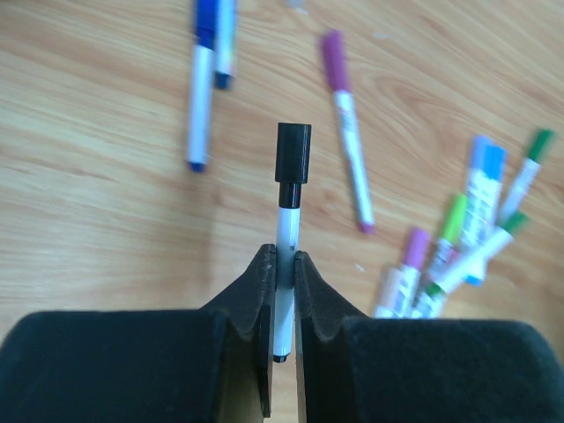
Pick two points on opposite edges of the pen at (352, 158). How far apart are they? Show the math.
Physical size ≈ 14.0 cm
Edge pixels: (329, 32), (366, 233)
Size in the image = √((366 - 329)² + (233 - 32)²) = 204 px
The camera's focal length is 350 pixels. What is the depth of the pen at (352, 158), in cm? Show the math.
Depth = focal length · physical size / size in the image = 350 · 14.0 / 204 = 24.0 cm
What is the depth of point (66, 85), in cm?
17.7
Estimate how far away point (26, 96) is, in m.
0.17
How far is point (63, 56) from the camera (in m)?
0.18
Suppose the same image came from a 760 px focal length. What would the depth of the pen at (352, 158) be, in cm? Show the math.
Depth = focal length · physical size / size in the image = 760 · 14.0 / 204 = 52.2 cm
